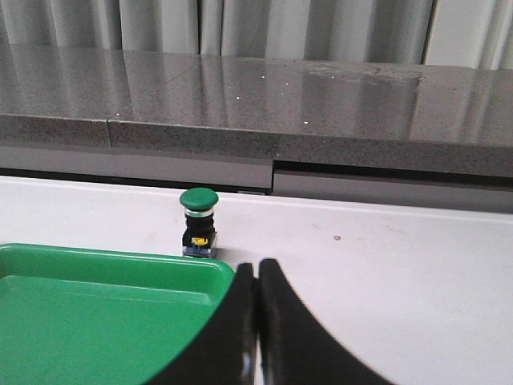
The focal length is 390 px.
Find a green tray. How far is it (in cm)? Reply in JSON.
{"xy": [90, 316], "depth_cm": 34.6}
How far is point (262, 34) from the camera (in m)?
0.970
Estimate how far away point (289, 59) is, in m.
1.004
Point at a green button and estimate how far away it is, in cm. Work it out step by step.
Location: (200, 198)
Endpoints: (179, 199), (217, 199)
Size in the image = 217 - 179 = 38 px
Real size ≈ 3.7 cm
Depth = focal length · real size / size in the image = 390 · 3.7 / 38 = 38.0 cm
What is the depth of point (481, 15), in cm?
96.2
